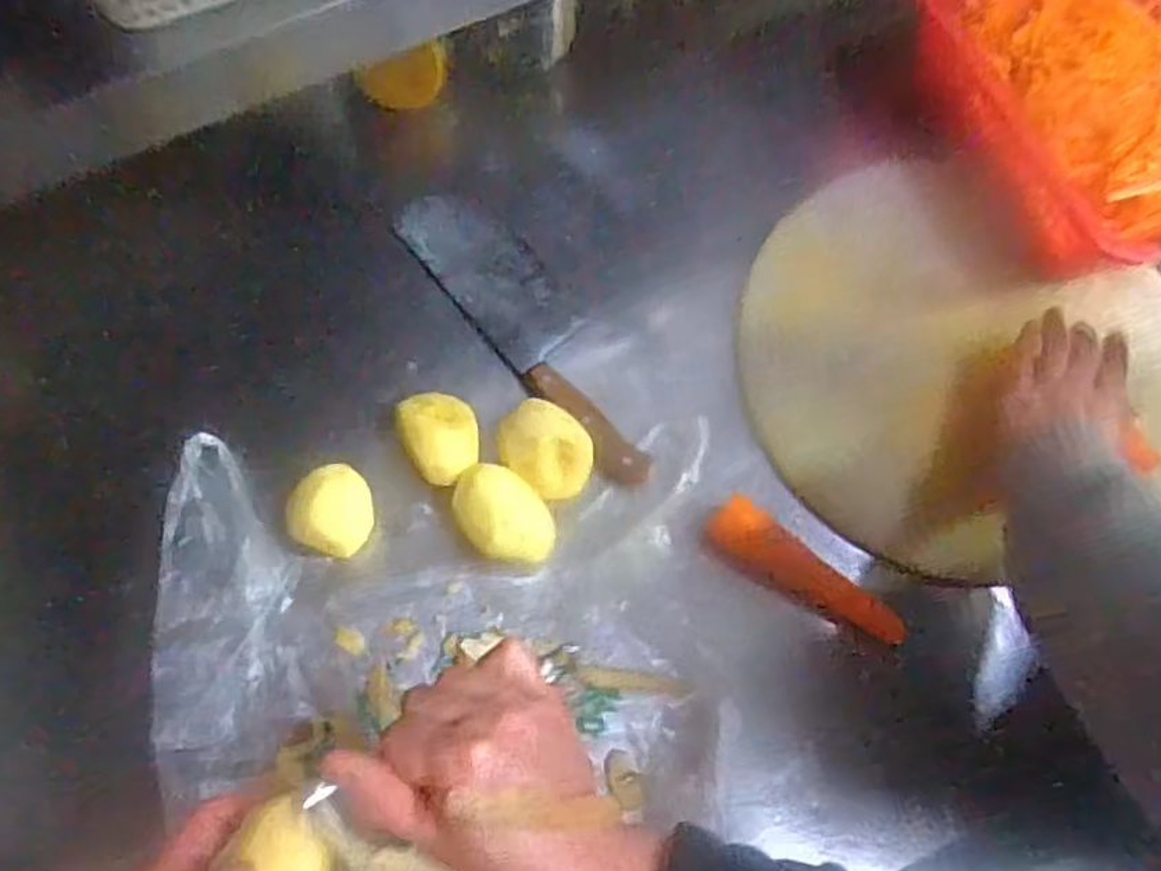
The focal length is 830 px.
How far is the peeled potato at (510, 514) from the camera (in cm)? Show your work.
Endpoints: (453, 517), (554, 518)
True size ≈ 7.2 cm
Size in pixels = √((554 - 453)² + (518 - 517)²) = 101 px
Distance = focal length × true size / size in pixels = 830 × 7.2 / 101 = 59.2 cm
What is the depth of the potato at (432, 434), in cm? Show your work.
Endpoints: (439, 392), (439, 488)
True size ≈ 7.0 cm
Size in pixels = 488 - 392 = 96 px
Distance = focal length × true size / size in pixels = 830 × 7.0 / 96 = 60.5 cm
